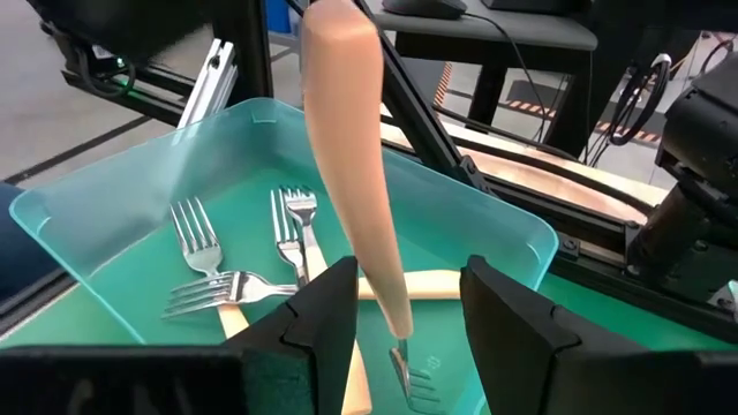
(1) Say the depth of the teal tray near (137, 197). Use millimeters. A rough figure will do.
Solution: 261
(2) I need to know which of the point at (240, 53) and the point at (540, 174) is farther from the camera.
Solution: point at (540, 174)
(3) what is distance of the point at (204, 329) to the camera
Use millimeters. A rough figure will do.
Solution: 225
(4) I need to know which is nearer the camera, the point at (532, 200) or the point at (494, 253).
Solution: point at (494, 253)
(5) The point at (300, 148) — depth? Use millimeters. A rough figure will do.
Solution: 319
